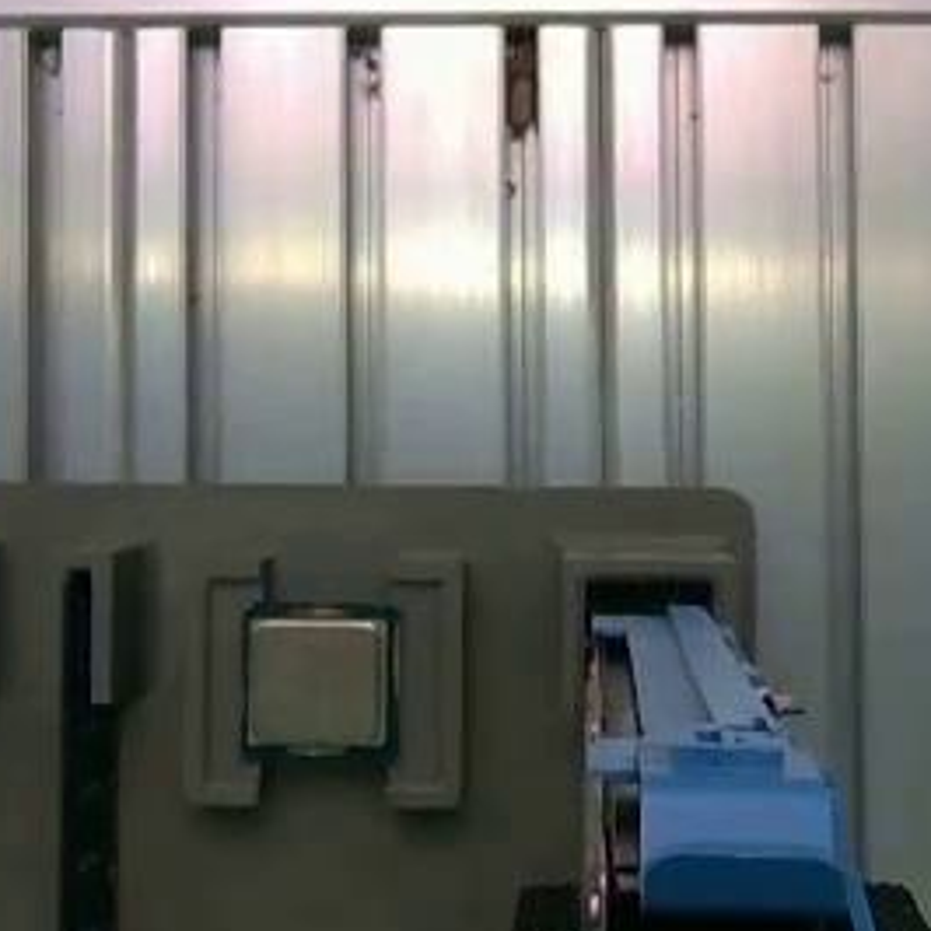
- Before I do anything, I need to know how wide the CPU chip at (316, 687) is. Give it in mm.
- 34 millimeters.
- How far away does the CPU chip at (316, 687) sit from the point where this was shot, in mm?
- 326 millimeters.
